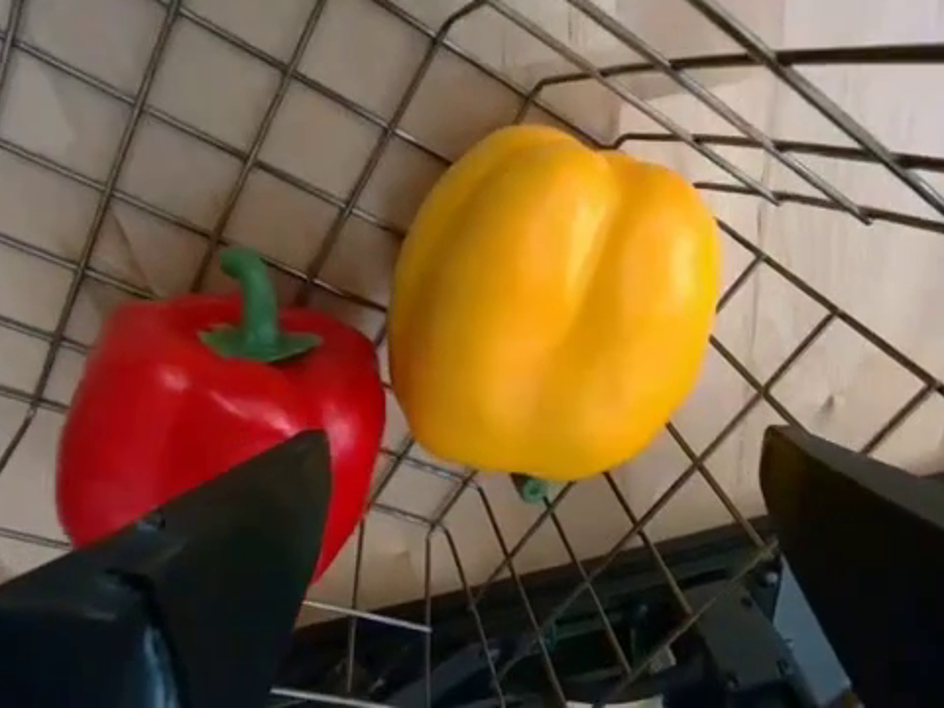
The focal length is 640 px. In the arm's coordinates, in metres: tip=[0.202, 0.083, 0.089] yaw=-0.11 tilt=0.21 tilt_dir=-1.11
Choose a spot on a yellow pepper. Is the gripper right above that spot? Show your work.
Yellow pepper: pixel (553, 301)
Spot straight below the gripper: (514, 369)
Offset right in the picture ≈ 0.008 m
Offset up in the picture ≈ 0.013 m
Picture right, in the arm's axes = (cos(yaw), sin(yaw)) = (cos(-0.11), sin(-0.11)) = (0.994, -0.110)
Picture up, in the arm's axes = (-sin(yaw), cos(yaw)) = (0.110, 0.994)
Move = offset right * picture right + offset up * picture up = 0.008 * (0.994, -0.110) + 0.013 * (0.110, 0.994) = (0.009, 0.012) m
Target = tip + move = (0.202, 0.083) + (0.009, 0.012) = (0.211, 0.095) m
Length of the move = sqrt(0.009^2 + 0.012^2) = 0.015 m
Lined up (within 0.02 m)? 0.015 < 0.02, so yes
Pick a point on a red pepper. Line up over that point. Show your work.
Red pepper: pixel (215, 417)
Spot straight below the gripper: (514, 369)
Offset right in the picture ≈ -0.062 m
Offset up in the picture ≈ -0.006 m
Picture right, in the arm's axes = (cos(yaw), sin(yaw)) = (cos(-0.11), sin(-0.11)) = (0.994, -0.110)
Picture up, in the arm's axes = (-sin(yaw), cos(yaw)) = (0.110, 0.994)
Move = offset right * picture right + offset up * picture up = -0.062 * (0.994, -0.110) + (-0.006) * (0.110, 0.994) = (-0.062, 0.001) m
Target = tip + move = (0.202, 0.083) + (-0.062, 0.001) = (0.140, 0.084) m
Length of the move = sqrt((-0.062)^2 + 0.001^2) = 0.062 m
Lined up already (within 0.02 m)? 0.062 >= 0.02, so no
